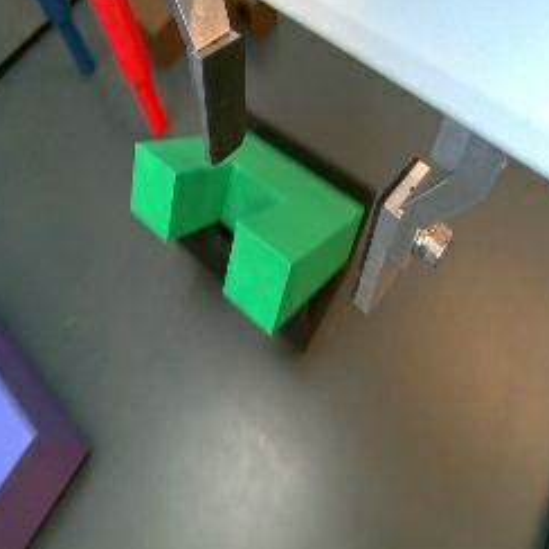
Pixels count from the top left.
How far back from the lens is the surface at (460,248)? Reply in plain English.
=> From where the picture was taken, the surface at (460,248) is about 0.248 m away.
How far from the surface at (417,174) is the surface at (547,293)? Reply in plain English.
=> The Euclidean distance from the surface at (547,293) to the surface at (417,174) measures 0.185 m.
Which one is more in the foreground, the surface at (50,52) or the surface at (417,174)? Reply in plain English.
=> Measured from the camera, the closer of the surface at (50,52) and the surface at (417,174) is the surface at (417,174).
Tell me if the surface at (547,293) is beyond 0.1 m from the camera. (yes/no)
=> Yes
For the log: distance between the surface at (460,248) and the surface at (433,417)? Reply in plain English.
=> In the real scene, the surface at (460,248) and the surface at (433,417) are separated by 0.093 m, point to point.
